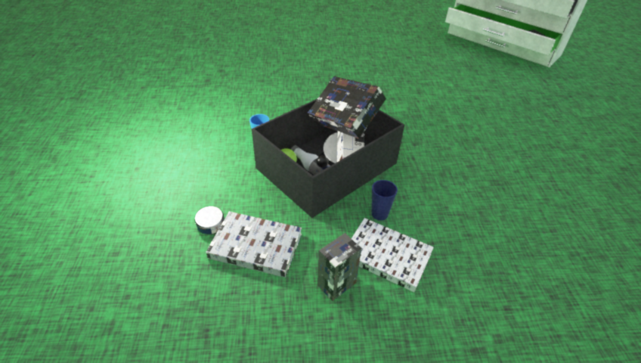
**Question:** If I'm looking through this camera, how far away is pixel (260, 220)? No need to be exact.
**Answer:** Somewhere near 1.20 m.

**Question:** What's the distance from my viewpoint to the can at (209, 220)? No need to be exact.
**Answer:** About 1.18 m.

**Question:** Out of pixel (396, 159) and pixel (209, 221), which is closer in?
**Answer:** Looks like pixel (209, 221).

**Question:** how far away is the box at (347, 106) from the camera in this shot
No need to be exact.
**Answer:** Close to 1.28 m.

**Question:** Estimate depth: the book at (391, 254). No need to be exact.
**Answer:** Depth: 1.12 m.

**Question:** What's the distance to pixel (321, 146) from the camera position? No need to be exact.
**Answer:** Estimated at 1.50 m.

**Question:** whats closer to the camera pixel (183, 28) or pixel (608, 328)
**Answer:** Looks like pixel (608, 328).

